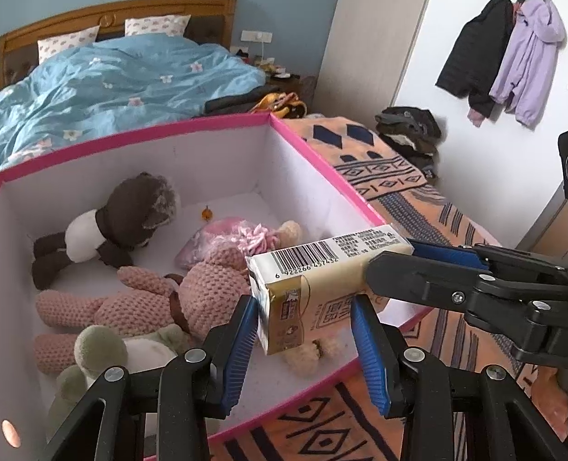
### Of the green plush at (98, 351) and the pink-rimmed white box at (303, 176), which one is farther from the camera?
pink-rimmed white box

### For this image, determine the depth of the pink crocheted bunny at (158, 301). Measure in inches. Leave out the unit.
6.9

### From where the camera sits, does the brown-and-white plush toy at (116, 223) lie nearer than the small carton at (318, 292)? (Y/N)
N

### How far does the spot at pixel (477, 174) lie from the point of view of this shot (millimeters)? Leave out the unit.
1216

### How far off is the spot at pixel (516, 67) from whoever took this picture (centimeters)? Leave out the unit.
75.8

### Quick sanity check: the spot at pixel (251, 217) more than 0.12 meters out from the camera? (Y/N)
Y

